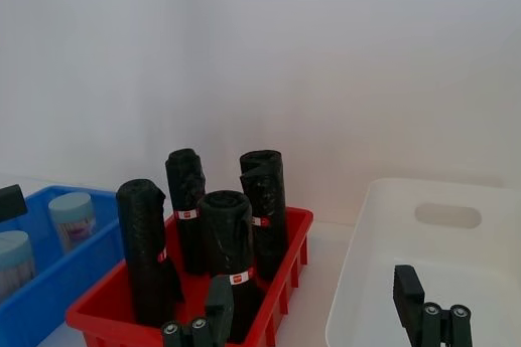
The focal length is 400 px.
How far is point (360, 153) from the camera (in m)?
0.567
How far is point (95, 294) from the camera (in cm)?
37.2
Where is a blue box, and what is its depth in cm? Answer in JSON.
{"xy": [15, 325], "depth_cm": 37.2}
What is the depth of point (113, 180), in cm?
71.7
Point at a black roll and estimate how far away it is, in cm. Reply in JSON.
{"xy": [156, 290], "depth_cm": 39.5}
